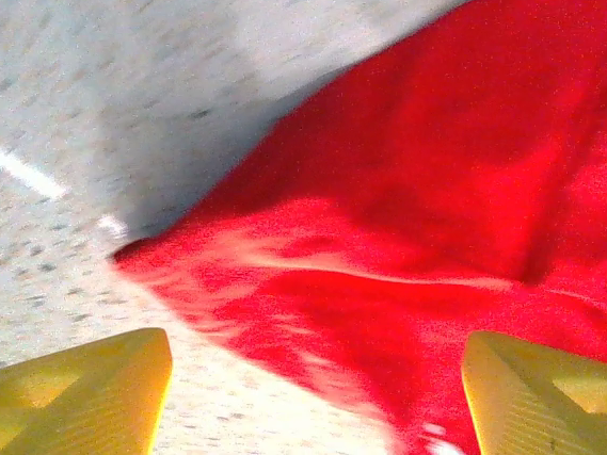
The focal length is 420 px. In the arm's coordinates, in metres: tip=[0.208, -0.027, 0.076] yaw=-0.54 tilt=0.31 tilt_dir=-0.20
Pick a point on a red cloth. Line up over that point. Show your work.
Red cloth: at (458, 189)
Where the gripper would land: (274, 252)
Error right in the image ≈ 0.074 m
Error up in the image ≈ 0.012 m
Image right, in the arm's axes = (cos(yaw), sin(yaw)) = (cos(-0.54), sin(-0.54)) = (0.858, -0.514)
Image up, in the arm's axes = (-sin(yaw), cos(yaw)) = (0.514, 0.858)
Move = error right × image right + error up × image up = 0.074 × (0.858, -0.514) + 0.012 × (0.514, 0.858) = (0.070, -0.028) m
Goal = tip + move = (0.208, -0.027) + (0.070, -0.028) = (0.278, -0.055) m
Length of the move = √(0.070² + (-0.028)²) = 0.075 m
Lined up to begin with (within 0.02 m)? 0.075 ≥ 0.02, so no
